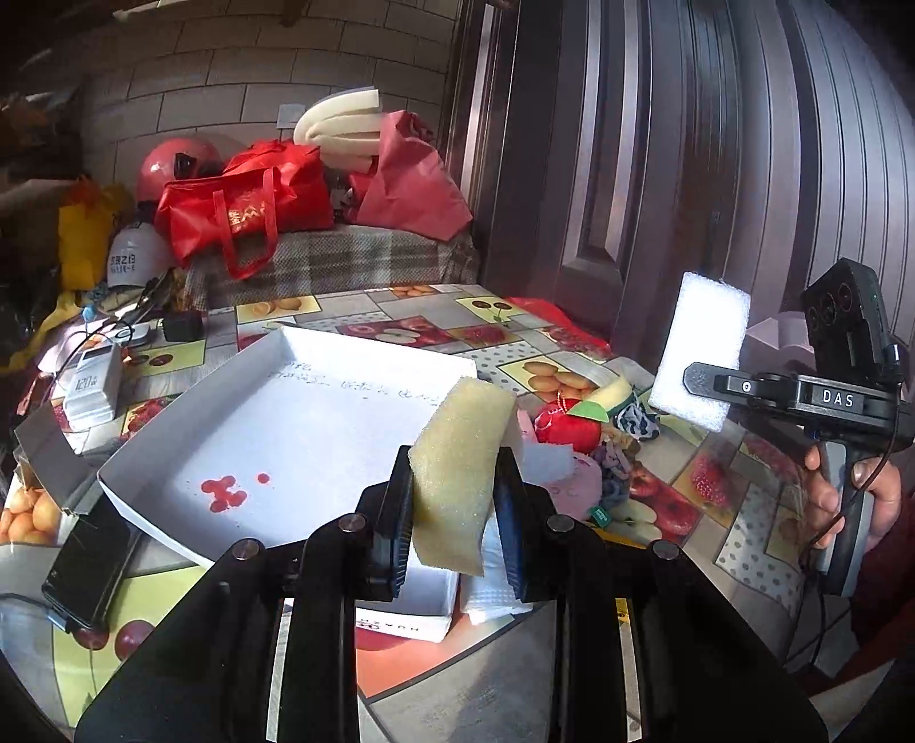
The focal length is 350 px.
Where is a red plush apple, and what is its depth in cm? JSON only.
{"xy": [554, 427], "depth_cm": 30.1}
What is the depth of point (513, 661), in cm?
14.8
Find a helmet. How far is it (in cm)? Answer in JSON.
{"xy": [198, 163], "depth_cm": 55.0}
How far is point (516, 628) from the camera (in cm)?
16.9
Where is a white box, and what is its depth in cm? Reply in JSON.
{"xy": [315, 411], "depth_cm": 32.6}
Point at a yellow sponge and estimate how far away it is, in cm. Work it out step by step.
Position in the image: (452, 458)
Endpoints: (411, 465), (493, 480)
Size in the image = √((493 - 411)² + (480 - 465)²) = 83 px
Physical size ≈ 2.4 cm
Depth = focal length × physical size / size in the image = 350 × 2.4 / 83 = 10.1 cm
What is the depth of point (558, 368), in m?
0.497
